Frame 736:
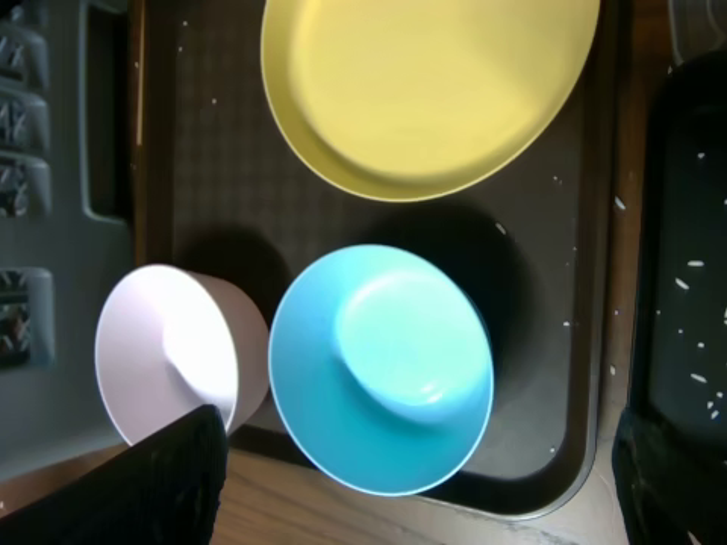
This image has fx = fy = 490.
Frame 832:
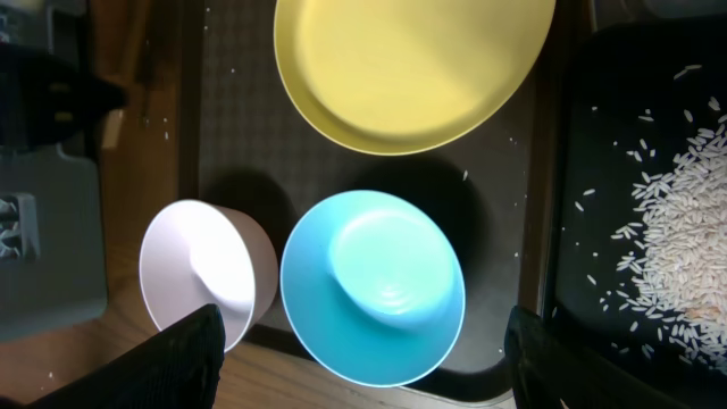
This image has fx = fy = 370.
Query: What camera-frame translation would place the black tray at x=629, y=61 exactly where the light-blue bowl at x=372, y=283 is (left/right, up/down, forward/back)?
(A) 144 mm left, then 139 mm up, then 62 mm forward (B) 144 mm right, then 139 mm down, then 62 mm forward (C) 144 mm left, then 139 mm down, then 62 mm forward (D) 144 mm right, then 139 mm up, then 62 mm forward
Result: C
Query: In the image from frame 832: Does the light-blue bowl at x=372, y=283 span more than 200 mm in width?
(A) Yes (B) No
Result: B
